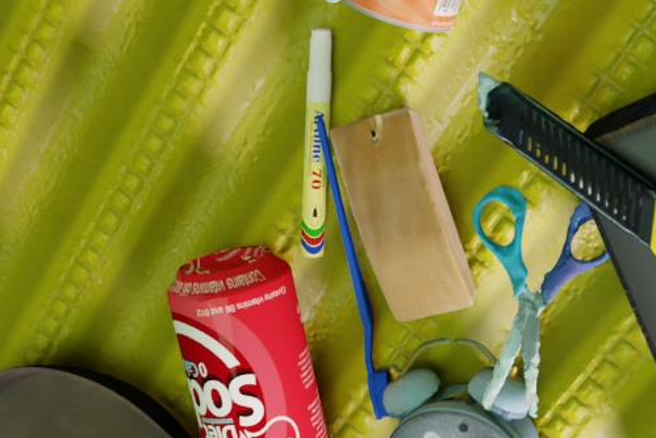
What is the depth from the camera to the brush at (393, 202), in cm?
67.4
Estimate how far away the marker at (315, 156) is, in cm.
69.3
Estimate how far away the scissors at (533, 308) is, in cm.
65.5
